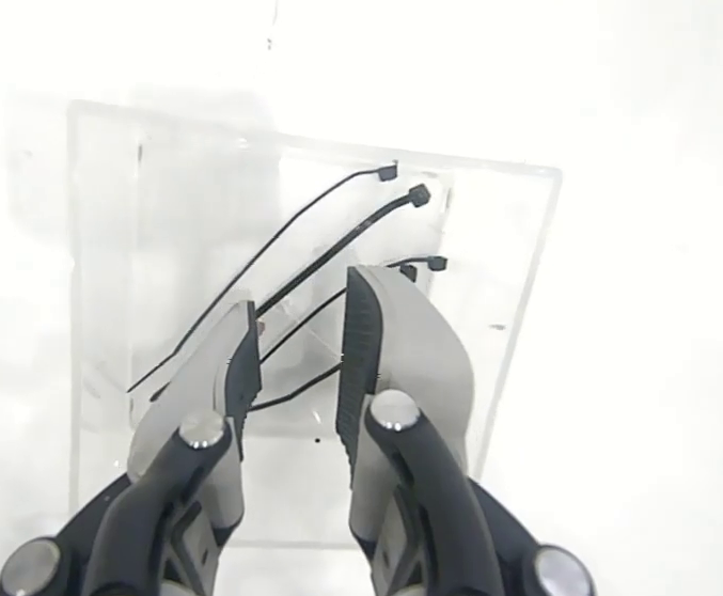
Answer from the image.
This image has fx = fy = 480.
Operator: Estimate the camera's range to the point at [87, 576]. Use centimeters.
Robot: 6.0
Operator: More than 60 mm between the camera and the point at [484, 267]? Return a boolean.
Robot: true
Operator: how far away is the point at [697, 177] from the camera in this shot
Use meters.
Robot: 0.155
